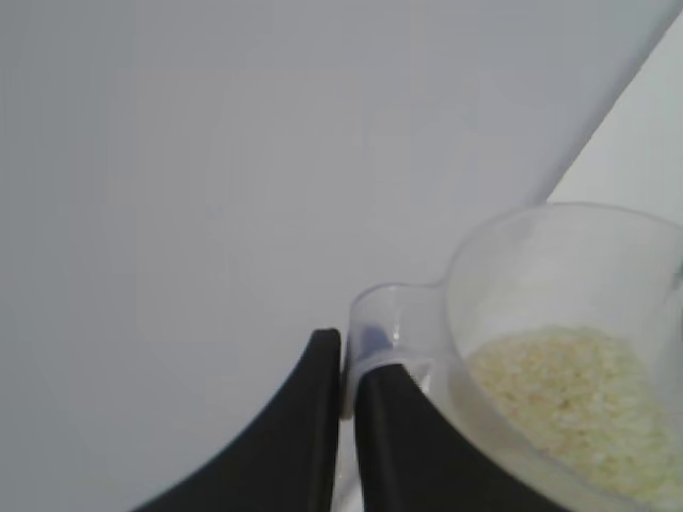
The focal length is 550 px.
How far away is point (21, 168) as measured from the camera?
398 mm

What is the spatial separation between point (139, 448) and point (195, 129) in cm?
23.1

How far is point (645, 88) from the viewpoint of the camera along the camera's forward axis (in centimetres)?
45.0

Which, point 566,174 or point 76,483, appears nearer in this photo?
point 76,483

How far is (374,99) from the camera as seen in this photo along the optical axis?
0.458 m

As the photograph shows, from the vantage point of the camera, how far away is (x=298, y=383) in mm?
94

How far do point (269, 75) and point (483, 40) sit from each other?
193 mm

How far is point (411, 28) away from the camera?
0.484 m

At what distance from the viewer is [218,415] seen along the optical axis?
37.0cm

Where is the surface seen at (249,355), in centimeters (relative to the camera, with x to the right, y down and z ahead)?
(-6.9, 8.0, 38.3)

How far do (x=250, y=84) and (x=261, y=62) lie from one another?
0.075ft

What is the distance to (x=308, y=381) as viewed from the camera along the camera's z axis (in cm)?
9.5

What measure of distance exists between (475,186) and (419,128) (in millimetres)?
66

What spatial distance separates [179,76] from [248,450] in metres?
0.414

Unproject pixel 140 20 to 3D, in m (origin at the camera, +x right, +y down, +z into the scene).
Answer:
(-0.166, -0.175, 0.444)

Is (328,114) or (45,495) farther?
(328,114)

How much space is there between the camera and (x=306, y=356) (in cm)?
10.4

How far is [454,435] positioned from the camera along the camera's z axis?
0.264 feet

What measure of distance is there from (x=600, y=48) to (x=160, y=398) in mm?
470

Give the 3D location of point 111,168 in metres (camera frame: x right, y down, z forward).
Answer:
(-0.174, -0.053, 0.408)

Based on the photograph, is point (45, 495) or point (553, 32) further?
point (553, 32)
